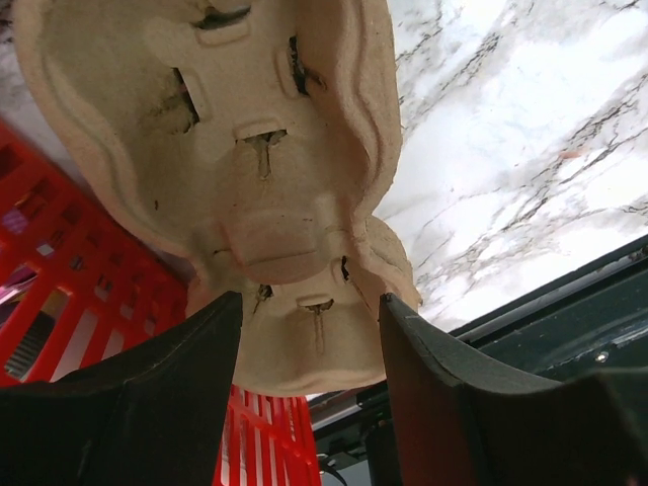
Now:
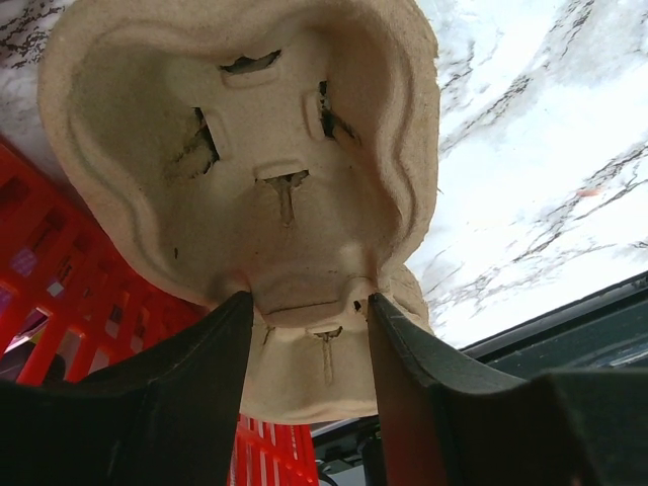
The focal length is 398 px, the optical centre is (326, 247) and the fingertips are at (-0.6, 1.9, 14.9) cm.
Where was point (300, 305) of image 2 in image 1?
[278, 255]
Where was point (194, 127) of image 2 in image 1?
[173, 86]
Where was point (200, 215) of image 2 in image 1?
[182, 173]
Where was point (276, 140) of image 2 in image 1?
[253, 98]
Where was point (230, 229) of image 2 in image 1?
[211, 187]
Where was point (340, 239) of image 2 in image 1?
[315, 190]
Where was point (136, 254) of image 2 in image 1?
[115, 202]
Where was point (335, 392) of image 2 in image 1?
[326, 362]
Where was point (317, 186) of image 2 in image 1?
[294, 144]
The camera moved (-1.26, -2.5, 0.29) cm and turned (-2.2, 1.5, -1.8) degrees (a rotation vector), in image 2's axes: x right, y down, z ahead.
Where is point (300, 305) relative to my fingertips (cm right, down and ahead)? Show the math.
Match in image 1: (278, 255)
Lens distortion: small
With the camera's turn undone = (278, 255) rotated by (2.2, -1.5, 1.8) degrees = (267, 238)
Parallax in y = 238 − 305 = -67 px
Pixels from centre = 238 − 247 = -9 px
Depth = (focal length × move down − pixels from centre × move ahead) / parallax = (398 × (-2.5) − (-9) × 0.29) / (-67) = (-995 − (-2.61)) / (-67) = -992.39 / (-67) = 14.8 cm
Right of the camera = (x − centre x) × depth / focal length = (300 − 326) × 14.8 / 398 = -1.0 cm
Down from the camera = (y − centre y) × depth / focal length = (305 − 247) × 14.8 / 398 = 2.2 cm
Offset = (right, down, depth) − fingertips = (-1.0, 2.2, 14.8) − (-0.6, 1.9, 14.9) = (-0.4, 0.3, -0.1) cm
Between the fingers? yes
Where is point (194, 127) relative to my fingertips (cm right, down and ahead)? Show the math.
Match in image 1: (173, 86)
Lens distortion: small
With the camera's turn undone = (173, 86) rotated by (2.2, -1.5, 1.8) degrees = (164, 61)
Parallax in y = 61 − 127 = -66 px
Pixels from centre = 61 − 247 = -186 px
Depth = (focal length × move down − pixels from centre × move ahead) / parallax = (398 × (-2.5) − (-186) × 0.29) / (-66) = (-995 − (-53.94)) / (-66) = -941.06 / (-66) = 14.3 cm
Right of the camera = (x − centre x) × depth / focal length = (194 − 326) × 14.3 / 398 = -4.7 cm
Down from the camera = (y − centre y) × depth / focal length = (127 − 247) × 14.3 / 398 = -4.3 cm
Offset = (right, down, depth) − fingertips = (-4.7, -4.3, 14.3) − (-0.6, 1.9, 14.9) = (-4.1, -6.2, -0.6) cm
Between the fingers? no
